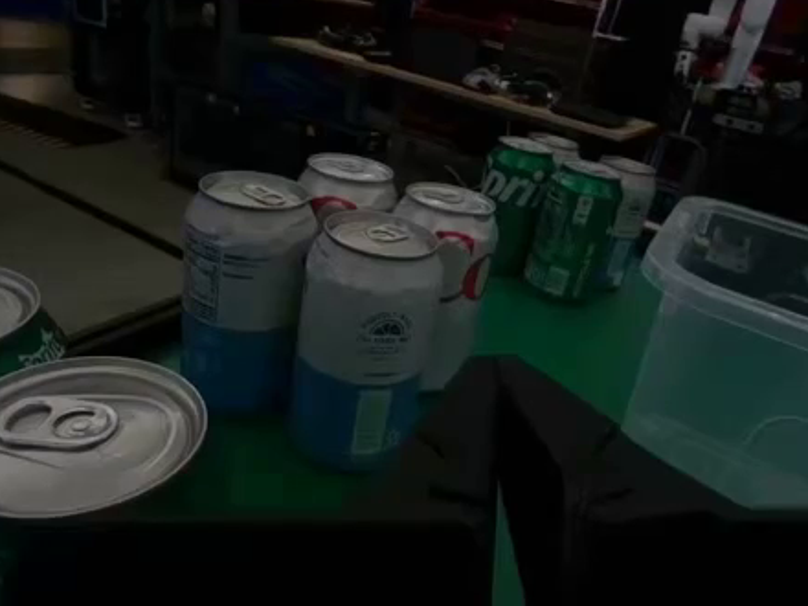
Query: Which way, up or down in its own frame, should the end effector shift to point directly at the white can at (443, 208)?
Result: Down.
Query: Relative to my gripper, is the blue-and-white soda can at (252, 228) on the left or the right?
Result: Left.
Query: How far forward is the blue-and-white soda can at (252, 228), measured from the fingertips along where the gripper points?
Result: 0.185 m.
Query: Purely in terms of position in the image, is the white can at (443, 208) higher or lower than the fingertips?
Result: Higher.
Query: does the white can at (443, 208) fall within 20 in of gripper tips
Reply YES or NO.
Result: YES.
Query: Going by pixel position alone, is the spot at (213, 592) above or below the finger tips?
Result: Below.
